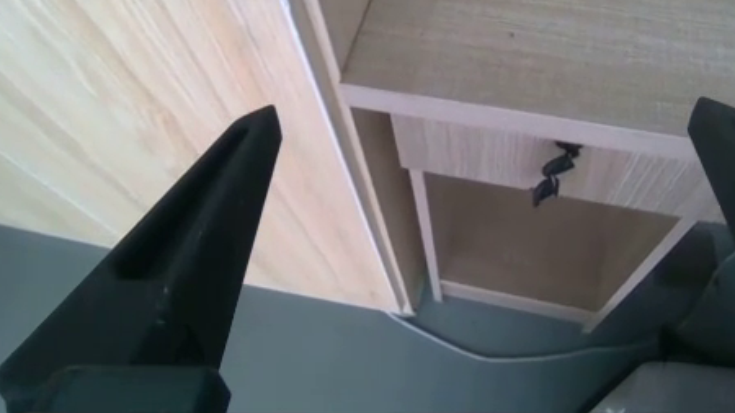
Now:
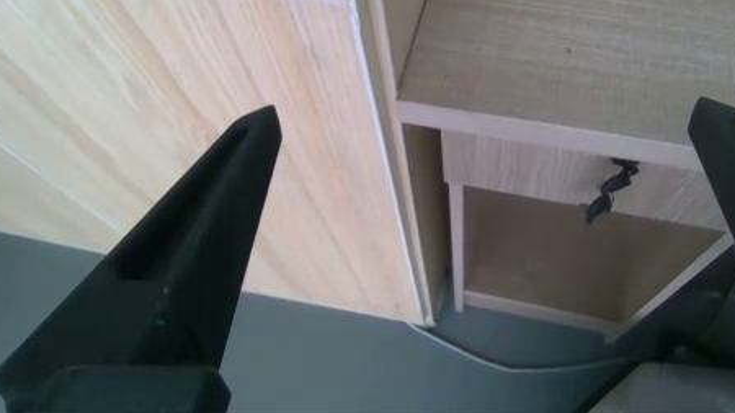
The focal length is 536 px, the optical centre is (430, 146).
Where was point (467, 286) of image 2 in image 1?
[443, 275]
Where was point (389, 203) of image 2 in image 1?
[347, 188]
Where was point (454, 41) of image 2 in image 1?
[401, 26]
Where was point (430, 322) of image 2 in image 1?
[408, 311]
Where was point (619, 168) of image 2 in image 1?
[562, 151]
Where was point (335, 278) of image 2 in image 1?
[309, 266]
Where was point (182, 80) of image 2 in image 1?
[132, 64]
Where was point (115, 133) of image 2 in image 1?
[77, 118]
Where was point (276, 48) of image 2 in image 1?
[215, 30]
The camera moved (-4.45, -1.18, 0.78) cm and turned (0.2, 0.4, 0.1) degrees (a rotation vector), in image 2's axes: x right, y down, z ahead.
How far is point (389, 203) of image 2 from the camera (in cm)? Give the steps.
Same point in image 1: (347, 188)
Lens distortion: small
Without the rotation = (347, 188) rotated by (-0.2, -0.4, -0.1) degrees = (343, 190)
Disparity in x = 343 - 389 = -46 px
Pixels from centre = 343 - 430 = -87 px
Depth = (focal length * move right - pixels from centre * move ahead) / disparity = (536 * (-4.45) - (-87) * 0.78) / (-46) = (-2385.2 - (-67.86)) / (-46) = -2317.34 / (-46) = 50.4 cm
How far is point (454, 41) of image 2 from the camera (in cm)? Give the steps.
Same point in image 1: (401, 26)
Lens distortion: small
Without the rotation = (401, 26) rotated by (-0.2, -0.4, -0.1) degrees = (397, 28)
Disparity in x = 397 - 454 = -57 px
Pixels from centre = 397 - 430 = -33 px
Depth = (focal length * move right - pixels from centre * move ahead) / disparity = (536 * (-4.45) - (-33) * 0.78) / (-57) = (-2385.2 - (-25.74)) / (-57) = -2359.46 / (-57) = 41.4 cm
